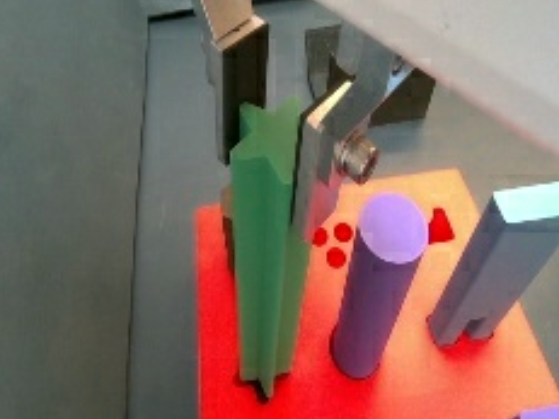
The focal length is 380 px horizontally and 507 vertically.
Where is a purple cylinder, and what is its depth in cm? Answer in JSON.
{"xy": [393, 233], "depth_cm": 17.7}
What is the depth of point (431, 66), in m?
0.068
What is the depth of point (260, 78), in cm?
14.6
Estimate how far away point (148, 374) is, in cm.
31.5
